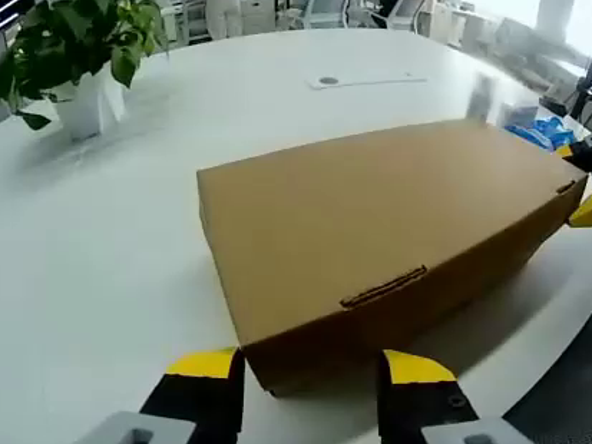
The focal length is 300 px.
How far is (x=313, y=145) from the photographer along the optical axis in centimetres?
22.6

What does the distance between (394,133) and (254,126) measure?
26.6cm

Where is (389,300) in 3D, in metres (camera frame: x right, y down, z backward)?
(0.038, 0.032, -0.116)

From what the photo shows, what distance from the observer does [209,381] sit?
0.081 m

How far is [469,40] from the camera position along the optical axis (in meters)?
3.213

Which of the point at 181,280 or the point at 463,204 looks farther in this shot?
the point at 181,280

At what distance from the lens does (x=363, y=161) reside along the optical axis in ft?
0.659

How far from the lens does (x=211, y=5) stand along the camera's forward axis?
208.2 centimetres

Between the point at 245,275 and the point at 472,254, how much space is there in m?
0.106

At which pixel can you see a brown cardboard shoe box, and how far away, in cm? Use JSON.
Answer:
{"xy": [392, 227], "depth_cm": 14.3}

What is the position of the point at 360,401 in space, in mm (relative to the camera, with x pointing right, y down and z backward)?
(45, 130, -186)

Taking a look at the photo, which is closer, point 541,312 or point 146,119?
point 541,312

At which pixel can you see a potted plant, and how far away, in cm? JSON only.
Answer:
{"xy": [76, 56], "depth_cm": 32.4}

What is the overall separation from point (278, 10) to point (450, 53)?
231.5 centimetres

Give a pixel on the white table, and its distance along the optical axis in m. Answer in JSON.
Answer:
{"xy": [55, 255], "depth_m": 0.277}

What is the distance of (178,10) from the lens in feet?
7.476

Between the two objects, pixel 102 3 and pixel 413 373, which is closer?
pixel 413 373

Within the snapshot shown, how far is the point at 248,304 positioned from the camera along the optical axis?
0.376 feet

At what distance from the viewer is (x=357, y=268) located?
4.90 inches

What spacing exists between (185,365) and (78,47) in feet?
1.619
